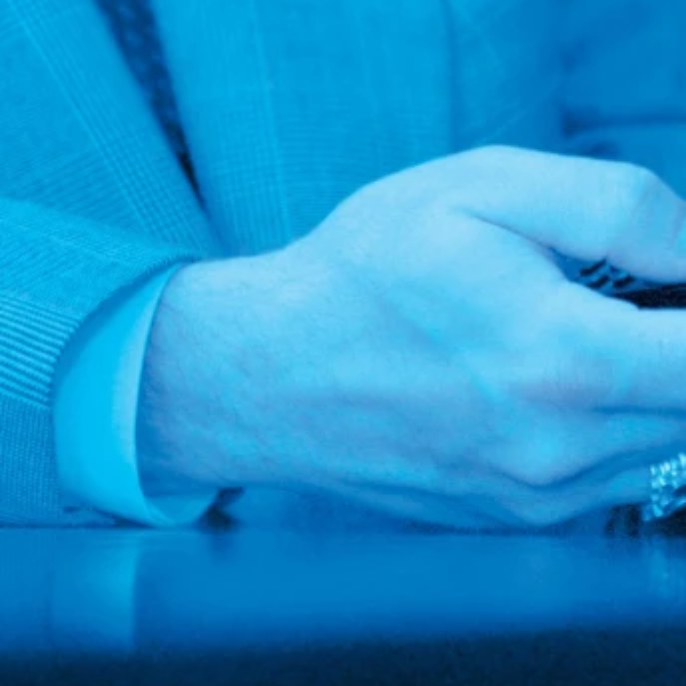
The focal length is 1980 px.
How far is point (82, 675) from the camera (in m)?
0.287
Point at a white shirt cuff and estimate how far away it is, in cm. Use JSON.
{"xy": [114, 415], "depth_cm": 53.6}
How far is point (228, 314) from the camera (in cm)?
53.3
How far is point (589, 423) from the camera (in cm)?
50.3
